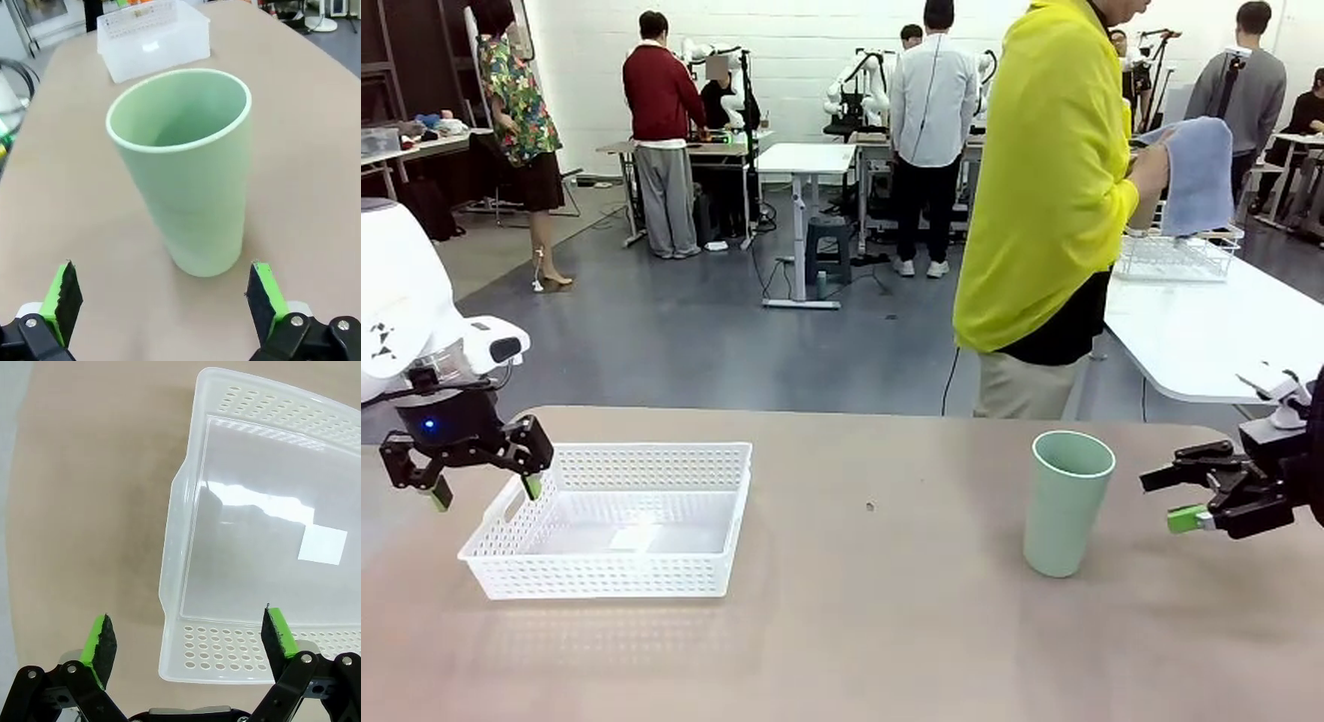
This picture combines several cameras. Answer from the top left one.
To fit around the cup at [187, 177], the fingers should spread 7.5 centimeters.
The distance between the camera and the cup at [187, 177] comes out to 16.8 centimeters.
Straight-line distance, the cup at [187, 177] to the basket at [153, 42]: 42.0 centimeters.
